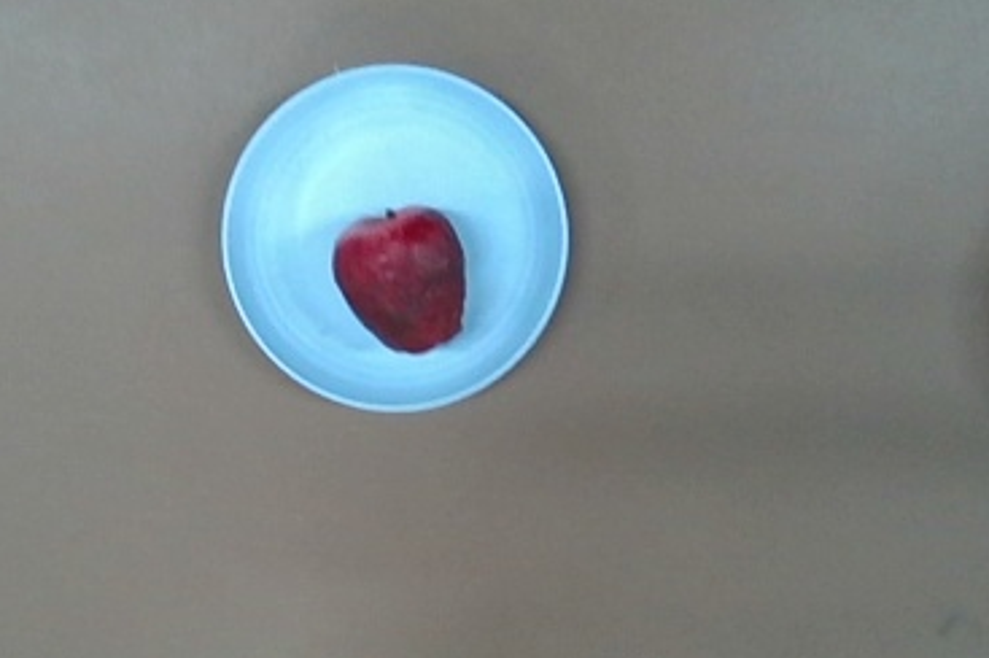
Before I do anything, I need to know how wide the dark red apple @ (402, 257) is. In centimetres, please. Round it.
about 7cm
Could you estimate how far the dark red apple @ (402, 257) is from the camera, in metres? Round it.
about 0.57m
